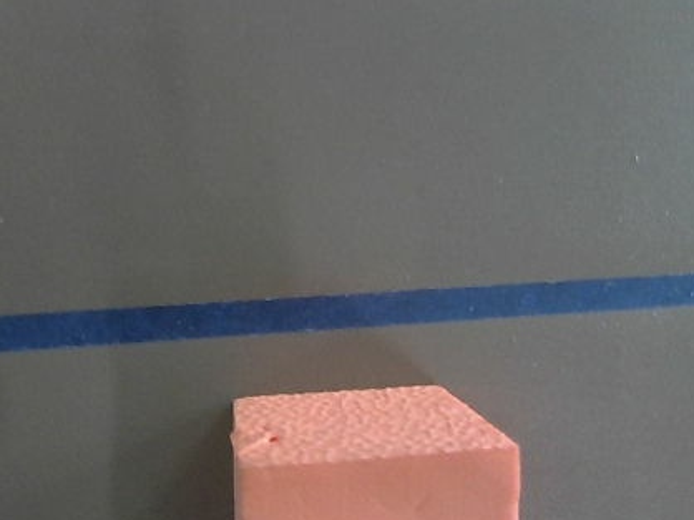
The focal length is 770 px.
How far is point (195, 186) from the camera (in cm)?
21.3
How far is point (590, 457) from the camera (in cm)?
22.9
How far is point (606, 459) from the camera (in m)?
0.230
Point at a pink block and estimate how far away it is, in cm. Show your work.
Position in the image: (377, 495)
Edge pixels: (236, 496), (518, 496)
Span in pixels = 518 - 236 = 282 px
Physical span ≈ 6.0 cm
Distance = focal length × physical span / span in pixels = 770 × 6.0 / 282 = 16.4 cm
